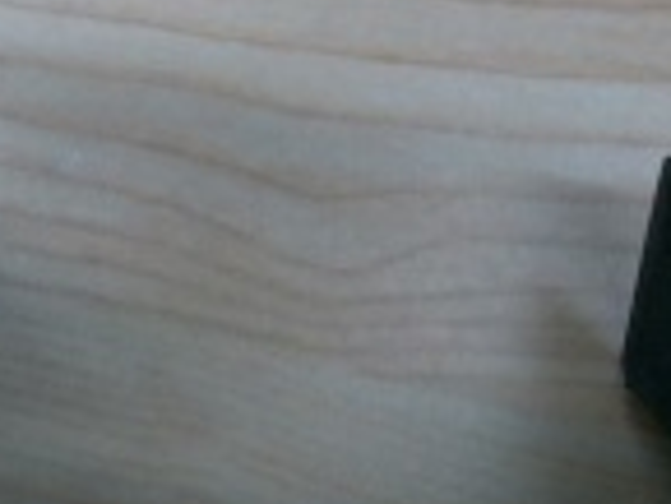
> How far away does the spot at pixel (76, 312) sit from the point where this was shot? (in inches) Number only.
4.1
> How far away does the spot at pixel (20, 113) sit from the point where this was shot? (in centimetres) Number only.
11.1
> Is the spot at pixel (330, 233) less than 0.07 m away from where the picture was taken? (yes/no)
No
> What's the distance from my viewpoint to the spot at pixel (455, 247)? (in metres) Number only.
0.114
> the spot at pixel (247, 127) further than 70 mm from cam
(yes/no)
Yes
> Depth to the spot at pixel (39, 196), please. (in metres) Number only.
0.108
